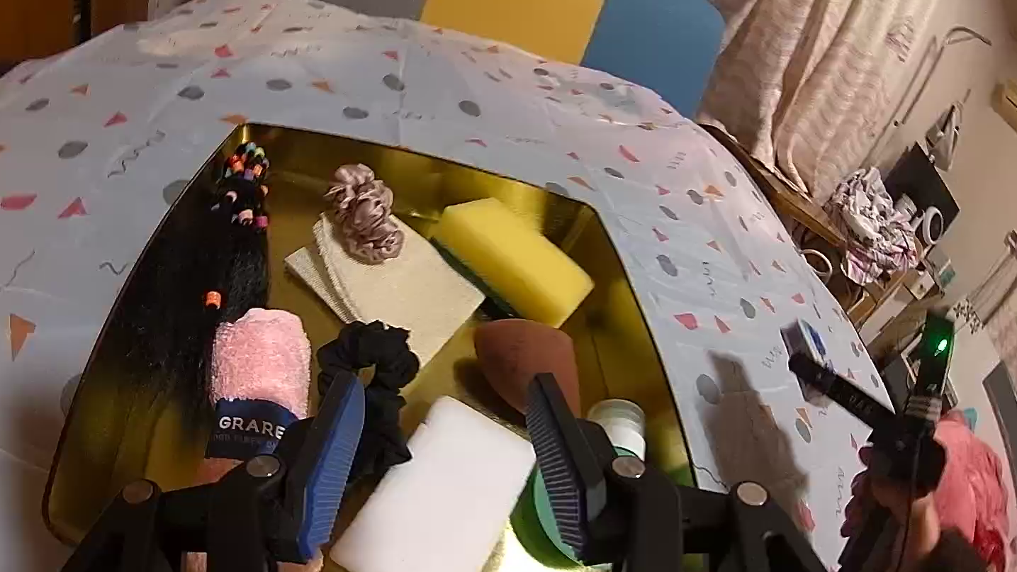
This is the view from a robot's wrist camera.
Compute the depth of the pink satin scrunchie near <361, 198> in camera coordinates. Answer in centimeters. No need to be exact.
25 cm
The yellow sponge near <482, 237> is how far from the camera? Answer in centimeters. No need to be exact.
27 cm
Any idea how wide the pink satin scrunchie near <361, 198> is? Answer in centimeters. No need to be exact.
4 cm
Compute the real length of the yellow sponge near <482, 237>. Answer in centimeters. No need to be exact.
10 cm
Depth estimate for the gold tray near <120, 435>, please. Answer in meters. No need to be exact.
0.15 m
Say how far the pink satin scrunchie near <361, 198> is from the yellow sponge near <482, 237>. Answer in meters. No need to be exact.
0.08 m
